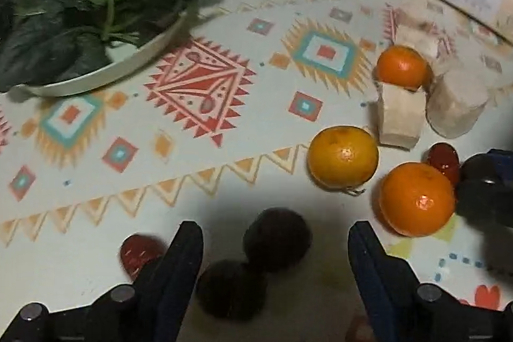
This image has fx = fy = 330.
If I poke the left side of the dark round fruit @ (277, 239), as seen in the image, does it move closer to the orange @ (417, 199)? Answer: Yes.
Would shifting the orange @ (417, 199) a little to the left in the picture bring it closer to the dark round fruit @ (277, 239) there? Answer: Yes.
